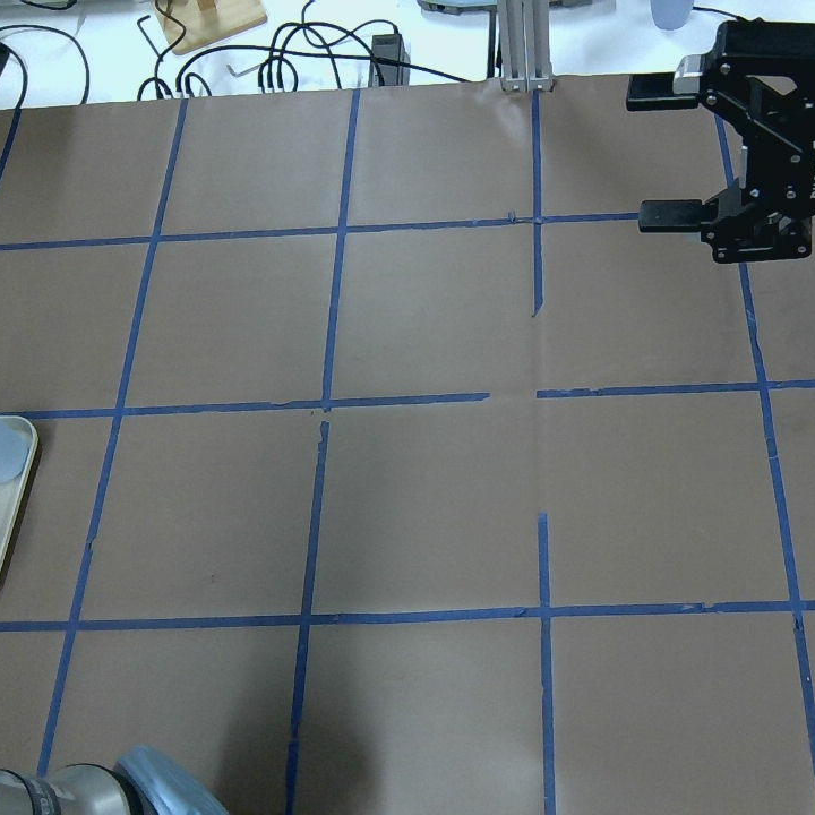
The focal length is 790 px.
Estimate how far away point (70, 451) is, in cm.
88.9
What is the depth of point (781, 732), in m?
0.730
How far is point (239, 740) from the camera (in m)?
0.750
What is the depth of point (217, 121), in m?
1.085
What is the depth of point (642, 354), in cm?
90.0
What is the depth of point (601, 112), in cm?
104.7
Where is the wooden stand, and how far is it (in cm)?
(187, 25), 125.3 cm
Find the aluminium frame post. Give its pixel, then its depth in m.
(524, 25), 0.971 m
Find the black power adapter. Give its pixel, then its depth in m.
(389, 63), 1.181 m
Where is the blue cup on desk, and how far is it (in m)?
(667, 14), 1.187 m
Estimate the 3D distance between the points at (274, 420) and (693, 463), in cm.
46.6
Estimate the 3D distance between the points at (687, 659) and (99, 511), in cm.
64.0
